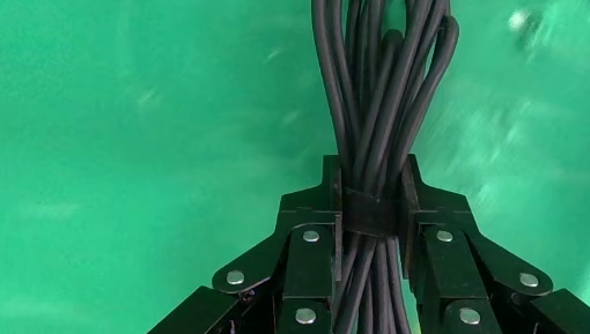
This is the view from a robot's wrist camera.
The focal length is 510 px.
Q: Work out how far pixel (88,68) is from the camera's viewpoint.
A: 17.4 cm
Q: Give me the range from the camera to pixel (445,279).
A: 10.2 cm
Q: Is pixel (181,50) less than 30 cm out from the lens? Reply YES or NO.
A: YES
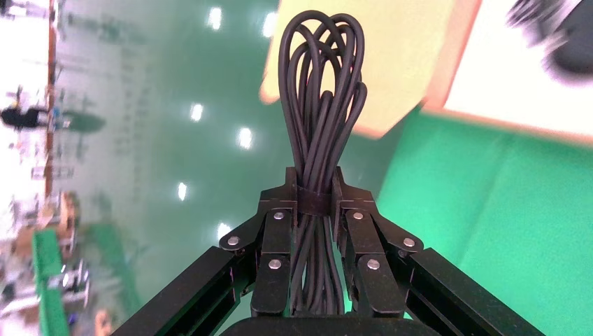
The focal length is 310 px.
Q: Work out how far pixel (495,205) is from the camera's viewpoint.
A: 29.1 cm
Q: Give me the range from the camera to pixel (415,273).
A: 10.1 cm
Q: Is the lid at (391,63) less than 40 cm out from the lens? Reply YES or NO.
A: YES
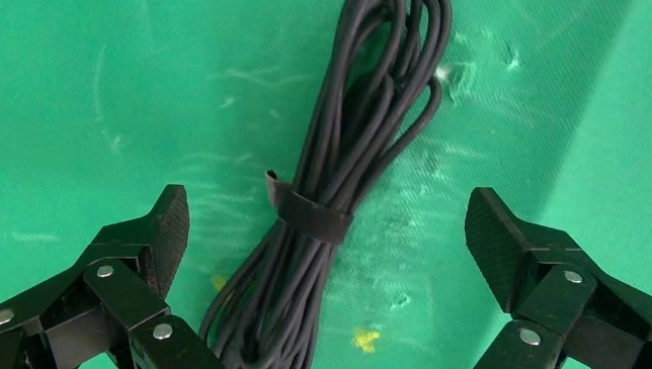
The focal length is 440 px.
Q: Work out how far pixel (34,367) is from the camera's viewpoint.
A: 8.7 cm
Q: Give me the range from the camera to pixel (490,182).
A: 17.6 cm
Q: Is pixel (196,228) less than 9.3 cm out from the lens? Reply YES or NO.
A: NO
